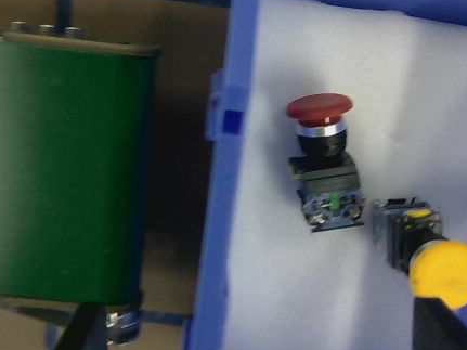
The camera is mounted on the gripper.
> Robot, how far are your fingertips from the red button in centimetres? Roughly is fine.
15 cm
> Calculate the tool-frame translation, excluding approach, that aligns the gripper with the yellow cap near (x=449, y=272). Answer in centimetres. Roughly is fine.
11 cm to the right and 3 cm down
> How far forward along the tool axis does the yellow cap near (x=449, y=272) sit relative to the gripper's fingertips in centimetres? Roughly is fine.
10 cm
